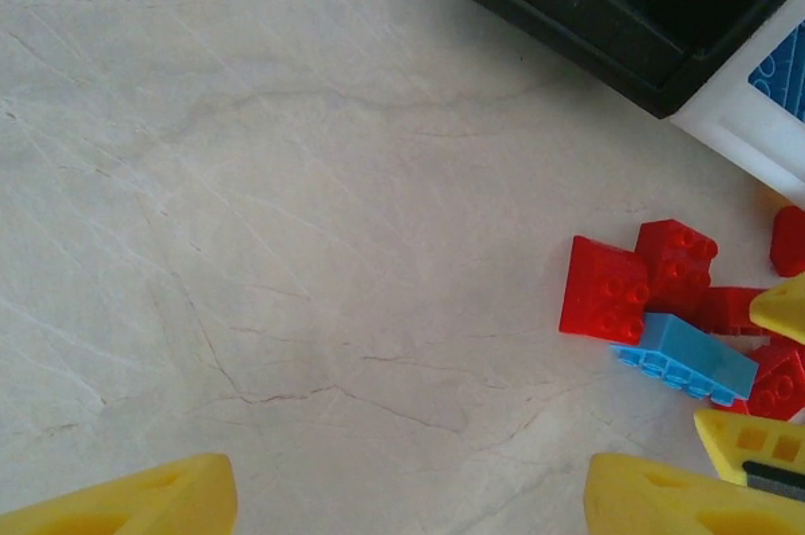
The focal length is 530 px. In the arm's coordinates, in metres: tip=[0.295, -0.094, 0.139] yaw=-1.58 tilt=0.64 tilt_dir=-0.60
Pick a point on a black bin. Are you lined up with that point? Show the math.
Black bin: pixel (615, 40)
Where the gripper would land if lowered vertically: (288, 392)
Offset right in the image ≈ 0.121 m
Offset up in the image ≈ 0.140 m
Image right, in the arm's axes = (cos(yaw), sin(yaw)) = (cos(-1.58), sin(-1.58)) = (-0.009, -1.000)
Image up, in the arm's axes = (-sin(yaw), cos(yaw)) = (1.000, -0.009)
Move = offset right * image right + offset up * image up = 0.121 * (-0.009, -1.000) + 0.140 * (1.000, -0.009) = (0.139, -0.122) m
Goal = tip + move = (0.295, -0.094) + (0.139, -0.122) = (0.434, -0.216) m
Length of the move = sqrt(0.139^2 + (-0.122)^2) = 0.185 m
Lined up (within 0.02 m)? 0.185 >= 0.02, so no
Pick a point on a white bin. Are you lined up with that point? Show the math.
White bin: pixel (749, 127)
Where the gripper would land if lowered vertically: (288, 392)
Offset right in the image ≈ 0.195 m
Offset up in the image ≈ 0.113 m
Image right, in the arm's axes = (cos(yaw), sin(yaw)) = (cos(-1.58), sin(-1.58)) = (-0.009, -1.000)
Image up, in the arm's axes = (-sin(yaw), cos(yaw)) = (1.000, -0.009)
Move = offset right * image right + offset up * image up = 0.195 * (-0.009, -1.000) + 0.113 * (1.000, -0.009) = (0.111, -0.196) m
Goal = tip + move = (0.295, -0.094) + (0.111, -0.196) = (0.406, -0.290) m
Length of the move = sqrt(0.111^2 + (-0.196)^2) = 0.225 m
Lined up (within 0.02 m)? 0.225 >= 0.02, so no
